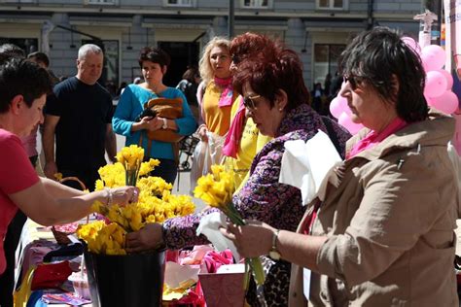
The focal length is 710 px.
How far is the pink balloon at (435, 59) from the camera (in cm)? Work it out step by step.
Edge pixels: (433, 44), (433, 70)
True size ~ 16.5 cm
Size in pixels = 70 - 44 = 26 px
Distance = focal length * true size / size in pixels = 710 * 16.5 / 26 = 450.6 cm
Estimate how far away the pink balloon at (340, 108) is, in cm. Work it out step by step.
Edge pixels: (339, 95), (346, 114)
True size ~ 13.2 cm
Size in pixels = sqrt((346 - 339)**2 + (114 - 95)**2) = 20 px
Distance = focal length * true size / size in pixels = 710 * 13.2 / 20 = 468.6 cm
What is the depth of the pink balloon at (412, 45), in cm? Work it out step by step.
Edge pixels: (401, 37), (420, 52)
True size ~ 11.6 cm
Size in pixels = sqrt((420 - 401)**2 + (52 - 37)**2) = 24 px
Distance = focal length * true size / size in pixels = 710 * 11.6 / 24 = 343.2 cm
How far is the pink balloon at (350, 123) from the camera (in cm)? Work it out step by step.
Edge pixels: (340, 115), (359, 131)
True size ~ 14.9 cm
Size in pixels = sqrt((359 - 340)**2 + (131 - 115)**2) = 25 px
Distance = focal length * true size / size in pixels = 710 * 14.9 / 25 = 423.2 cm
